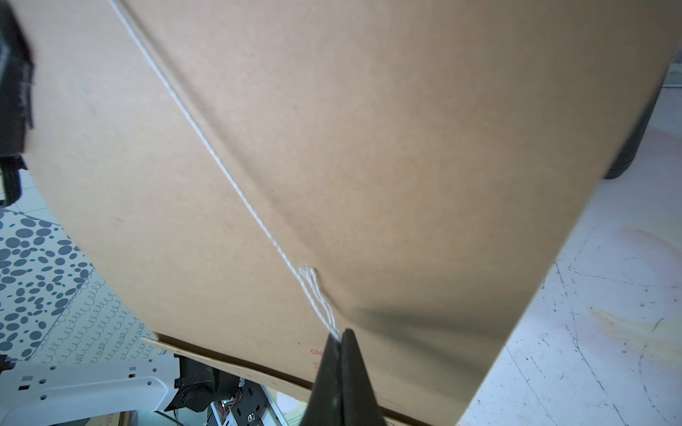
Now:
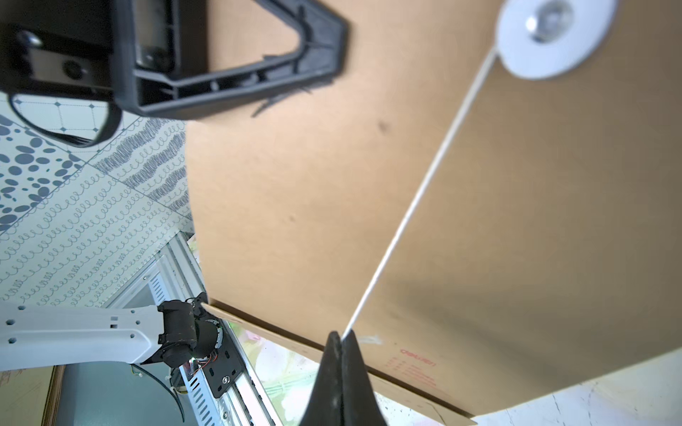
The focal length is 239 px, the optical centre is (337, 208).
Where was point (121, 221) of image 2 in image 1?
hidden
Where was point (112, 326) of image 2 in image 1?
[130, 376]
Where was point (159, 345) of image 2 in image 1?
[176, 389]
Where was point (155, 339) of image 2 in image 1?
[172, 384]
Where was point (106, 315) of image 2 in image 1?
[125, 366]
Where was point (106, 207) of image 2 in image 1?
hidden
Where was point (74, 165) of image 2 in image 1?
hidden
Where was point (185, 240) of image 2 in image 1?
hidden
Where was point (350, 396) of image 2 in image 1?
on the gripper
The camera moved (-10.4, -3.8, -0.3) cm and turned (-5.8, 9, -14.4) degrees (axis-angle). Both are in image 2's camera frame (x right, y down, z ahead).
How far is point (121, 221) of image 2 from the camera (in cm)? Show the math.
In image 1: hidden, so can't triangulate
Estimated depth ~ 55.7 cm
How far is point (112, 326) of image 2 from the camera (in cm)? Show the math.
In image 1: (130, 376)
Lens distortion: small, but non-square pixels can throw off triangulation
Estimated depth ~ 31.9 cm
